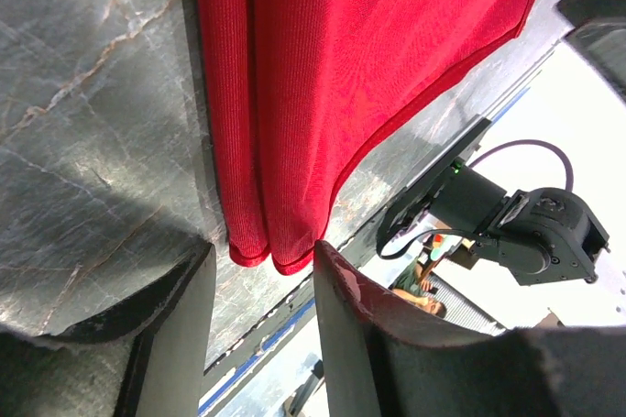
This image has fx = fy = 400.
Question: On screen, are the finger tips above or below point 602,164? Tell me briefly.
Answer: The finger tips appear below point 602,164 in the image.

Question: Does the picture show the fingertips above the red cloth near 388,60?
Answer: Nope.

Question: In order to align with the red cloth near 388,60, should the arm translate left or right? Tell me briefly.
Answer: Relative to the gripper, the red cloth near 388,60 is on the right.

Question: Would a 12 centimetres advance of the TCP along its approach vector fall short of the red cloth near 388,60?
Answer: nope

